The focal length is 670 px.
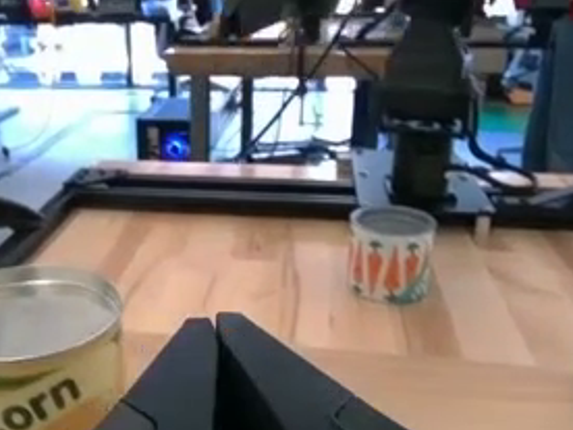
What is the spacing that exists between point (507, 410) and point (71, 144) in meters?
3.37

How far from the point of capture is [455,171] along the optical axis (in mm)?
748

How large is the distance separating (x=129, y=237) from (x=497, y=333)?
32.9 centimetres

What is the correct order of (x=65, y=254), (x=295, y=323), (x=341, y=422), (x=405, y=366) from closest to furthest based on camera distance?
(x=341, y=422)
(x=405, y=366)
(x=295, y=323)
(x=65, y=254)

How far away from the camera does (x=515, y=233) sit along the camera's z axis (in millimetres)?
697

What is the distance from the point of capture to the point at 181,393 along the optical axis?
7.5 cm

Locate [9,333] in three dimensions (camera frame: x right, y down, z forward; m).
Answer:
(-0.092, 0.039, 0.210)

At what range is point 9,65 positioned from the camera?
3971mm

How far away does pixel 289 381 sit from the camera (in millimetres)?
81

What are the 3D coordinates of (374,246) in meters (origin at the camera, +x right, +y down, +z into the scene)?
(0.064, 0.024, 0.535)

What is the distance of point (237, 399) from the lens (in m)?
0.09

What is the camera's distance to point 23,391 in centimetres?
19.6

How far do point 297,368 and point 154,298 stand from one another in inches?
18.04

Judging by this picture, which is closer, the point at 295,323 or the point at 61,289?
the point at 61,289

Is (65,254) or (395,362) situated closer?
(395,362)

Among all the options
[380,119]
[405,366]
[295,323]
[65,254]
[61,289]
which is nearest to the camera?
[61,289]

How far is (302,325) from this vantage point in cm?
50.7

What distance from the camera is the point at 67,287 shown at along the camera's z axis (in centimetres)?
24.1

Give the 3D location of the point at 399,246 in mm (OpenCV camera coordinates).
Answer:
(81, 24, 530)

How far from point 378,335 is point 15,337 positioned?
331 mm

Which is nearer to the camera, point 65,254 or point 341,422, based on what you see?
point 341,422

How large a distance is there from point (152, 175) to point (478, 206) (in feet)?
1.14

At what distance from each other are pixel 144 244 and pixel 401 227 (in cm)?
23.4
